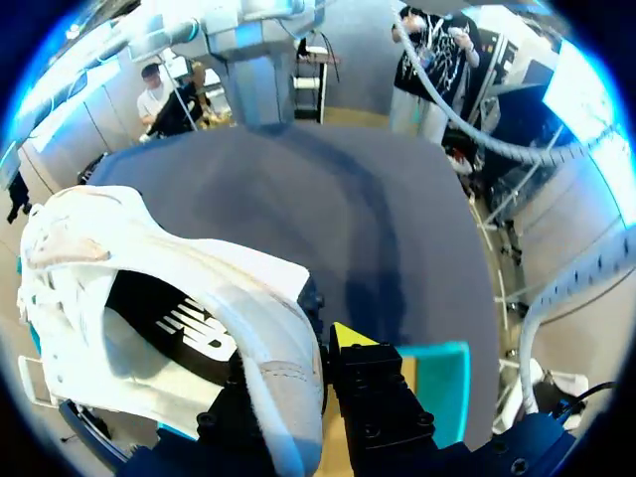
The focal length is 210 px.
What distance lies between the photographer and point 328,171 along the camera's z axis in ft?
1.67

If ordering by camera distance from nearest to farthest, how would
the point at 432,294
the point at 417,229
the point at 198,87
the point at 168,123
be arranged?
the point at 432,294
the point at 417,229
the point at 168,123
the point at 198,87

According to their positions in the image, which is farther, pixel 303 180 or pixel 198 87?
pixel 198 87

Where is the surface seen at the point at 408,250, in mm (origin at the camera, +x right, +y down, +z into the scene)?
(191, 16, 406)

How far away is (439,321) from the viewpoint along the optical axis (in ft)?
1.09

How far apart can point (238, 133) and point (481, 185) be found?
81.57 inches

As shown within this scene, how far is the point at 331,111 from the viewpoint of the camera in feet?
6.88

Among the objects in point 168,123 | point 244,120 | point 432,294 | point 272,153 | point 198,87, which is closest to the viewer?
point 432,294

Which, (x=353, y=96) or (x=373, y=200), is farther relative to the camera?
(x=353, y=96)

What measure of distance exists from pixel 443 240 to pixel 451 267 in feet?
0.22

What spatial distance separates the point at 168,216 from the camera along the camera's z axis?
0.44 metres

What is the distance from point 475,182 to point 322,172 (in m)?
1.88

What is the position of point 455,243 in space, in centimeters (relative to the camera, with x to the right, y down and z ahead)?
(32.8, 0.1, 41.8)

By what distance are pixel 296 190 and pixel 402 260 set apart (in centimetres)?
28.1

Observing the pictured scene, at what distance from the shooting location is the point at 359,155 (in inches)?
21.53

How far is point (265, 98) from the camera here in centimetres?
80.1

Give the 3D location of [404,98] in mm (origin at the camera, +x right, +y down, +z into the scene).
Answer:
(530, -866, 960)

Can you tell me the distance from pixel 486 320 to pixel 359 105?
252.8 centimetres

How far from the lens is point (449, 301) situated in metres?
0.35

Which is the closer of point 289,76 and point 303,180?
point 303,180

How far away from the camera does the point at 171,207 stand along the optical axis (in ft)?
1.49

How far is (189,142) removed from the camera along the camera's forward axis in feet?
1.96

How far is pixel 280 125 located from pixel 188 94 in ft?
6.88
